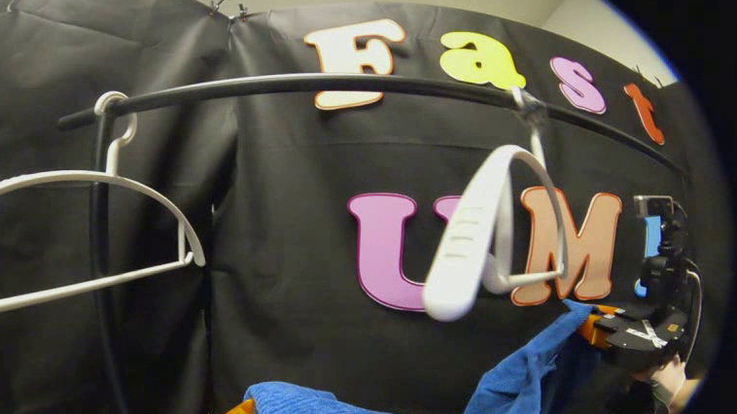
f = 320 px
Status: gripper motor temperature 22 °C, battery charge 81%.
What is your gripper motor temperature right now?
My gripper motor temperature is 22 °C.
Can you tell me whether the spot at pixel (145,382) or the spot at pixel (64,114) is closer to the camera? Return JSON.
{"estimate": "spot at pixel (64,114)"}
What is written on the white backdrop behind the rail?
The backdrop is black, not white; it reads "Fast UMI".
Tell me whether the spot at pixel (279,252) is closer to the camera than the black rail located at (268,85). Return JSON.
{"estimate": false}
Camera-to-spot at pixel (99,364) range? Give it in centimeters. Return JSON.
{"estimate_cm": 28.3}
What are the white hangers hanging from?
The white hangers are hanging from the curved-looking black rail.
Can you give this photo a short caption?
White hangers hang on a black rail while a gripper holds blue fabric in front of a dark backdrop with colourful letters.
